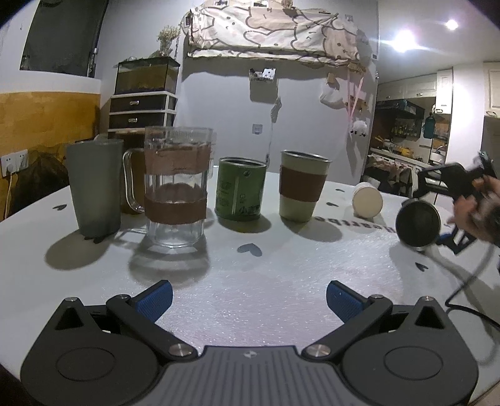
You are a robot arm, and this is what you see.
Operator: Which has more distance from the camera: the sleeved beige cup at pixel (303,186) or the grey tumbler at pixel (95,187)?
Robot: sleeved beige cup
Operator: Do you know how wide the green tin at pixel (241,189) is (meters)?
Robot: 0.071
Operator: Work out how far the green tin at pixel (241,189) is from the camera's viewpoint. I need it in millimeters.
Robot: 328
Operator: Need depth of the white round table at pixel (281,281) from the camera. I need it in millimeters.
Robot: 223
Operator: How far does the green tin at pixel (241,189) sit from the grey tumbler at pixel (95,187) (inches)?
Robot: 7.7
